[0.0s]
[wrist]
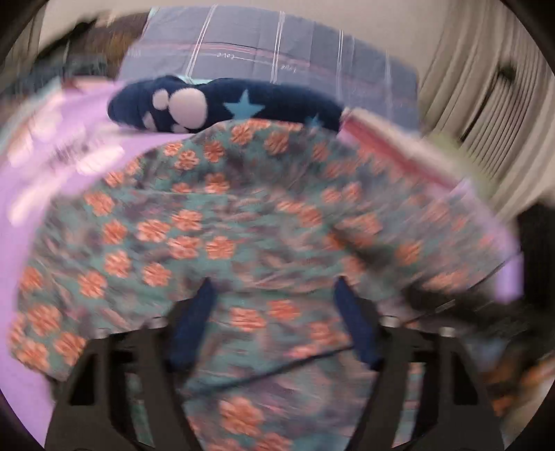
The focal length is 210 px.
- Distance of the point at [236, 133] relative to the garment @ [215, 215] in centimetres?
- approximately 8cm
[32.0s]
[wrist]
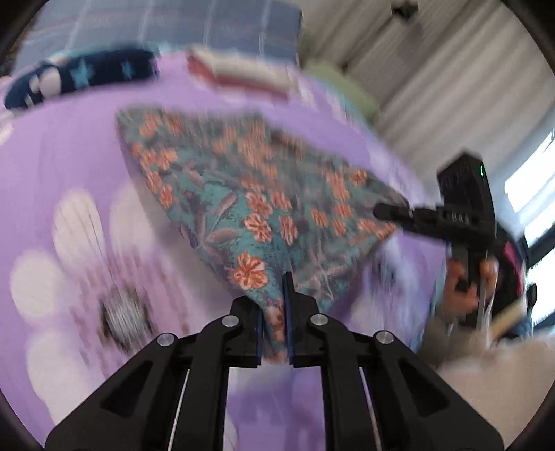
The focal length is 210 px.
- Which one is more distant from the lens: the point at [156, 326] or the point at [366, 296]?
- the point at [366, 296]
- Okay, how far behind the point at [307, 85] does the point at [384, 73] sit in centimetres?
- approximately 19cm
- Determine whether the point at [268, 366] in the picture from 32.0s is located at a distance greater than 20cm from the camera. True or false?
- false
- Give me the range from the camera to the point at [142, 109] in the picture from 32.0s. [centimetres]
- approximately 21cm
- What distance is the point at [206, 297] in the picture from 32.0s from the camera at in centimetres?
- approximately 16cm
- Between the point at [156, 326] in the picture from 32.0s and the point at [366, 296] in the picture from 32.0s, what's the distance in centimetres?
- approximately 22cm
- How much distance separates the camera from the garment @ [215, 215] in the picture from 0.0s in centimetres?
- approximately 15cm
